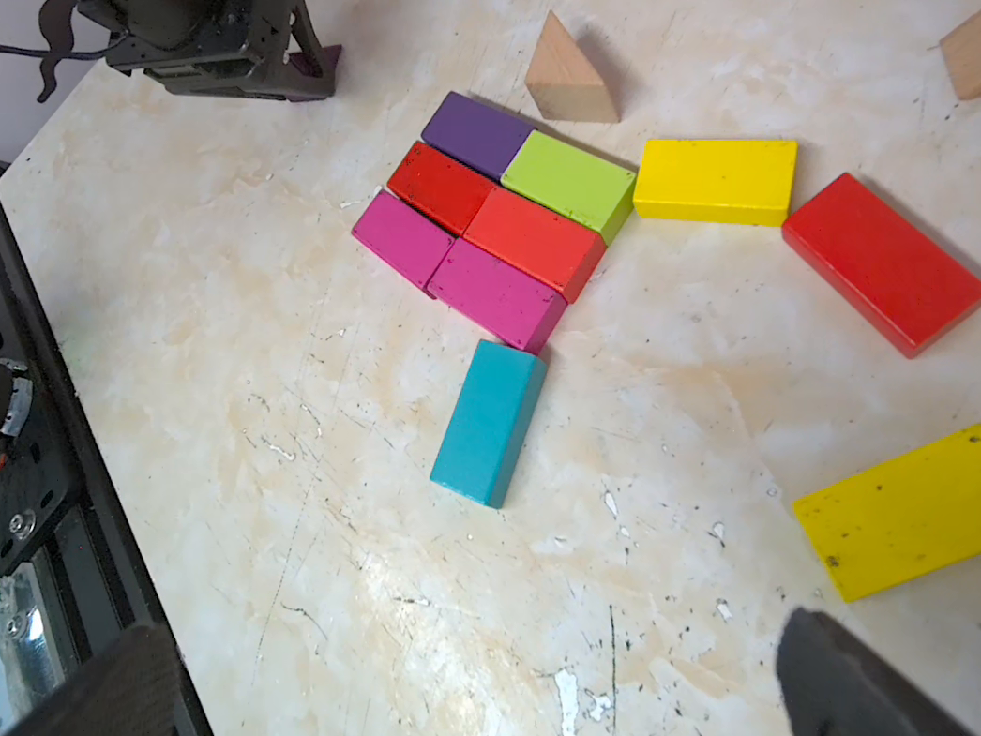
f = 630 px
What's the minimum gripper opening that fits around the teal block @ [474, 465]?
32 millimetres

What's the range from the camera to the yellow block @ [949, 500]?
192 millimetres

